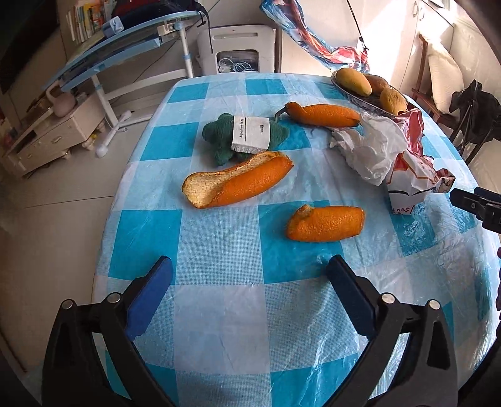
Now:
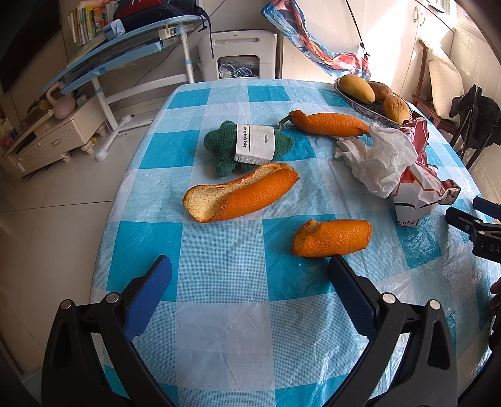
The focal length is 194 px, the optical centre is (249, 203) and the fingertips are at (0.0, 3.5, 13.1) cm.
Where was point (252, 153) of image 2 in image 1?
[248, 142]
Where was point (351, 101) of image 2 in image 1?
[347, 94]
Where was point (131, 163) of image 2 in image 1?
[132, 155]
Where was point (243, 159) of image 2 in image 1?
[239, 149]
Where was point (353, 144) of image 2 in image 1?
[348, 134]
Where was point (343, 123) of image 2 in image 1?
[338, 114]
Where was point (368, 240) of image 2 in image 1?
[361, 226]
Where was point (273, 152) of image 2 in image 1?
[268, 141]
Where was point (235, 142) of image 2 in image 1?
[231, 132]
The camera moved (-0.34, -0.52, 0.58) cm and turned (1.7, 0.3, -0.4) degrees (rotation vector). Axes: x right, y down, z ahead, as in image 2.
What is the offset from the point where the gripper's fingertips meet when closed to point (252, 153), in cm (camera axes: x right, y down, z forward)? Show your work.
Match in image 1: (248, 142)
Lens distortion: small
Without the rotation = (248, 142) rotated by (-1.7, -0.3, 0.4) degrees = (247, 148)
Shift in x = 247 - 252 = -5 px, too small to triangulate
Depth by eye ≈ 13.9 cm
Right of the camera = (x - centre x) × depth / focal length = (252 - 249) × 13.9 / 194 = 0.2 cm
Down from the camera = (y - centre y) × depth / focal length = (153 - 203) × 13.9 / 194 = -3.6 cm
Offset = (right, down, depth) - fingertips = (0.2, -3.6, 13.9) - (0.0, 3.5, 13.1) = (0.2, -7.1, 0.8) cm
If I closed now, would that point be between the fingertips? no
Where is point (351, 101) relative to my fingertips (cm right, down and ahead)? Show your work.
Match in image 1: (347, 94)
Lens distortion: too large to triangulate
Depth by eye ≈ 21.7 cm
Right of the camera ≈ 14.3 cm
Down from the camera ≈ -14.3 cm
Offset = (right, down, depth) - fingertips = (14.3, -14.3, 21.7) - (0.0, 3.5, 13.1) = (14.3, -17.8, 8.6) cm
If I closed now, would that point be between the fingertips? no
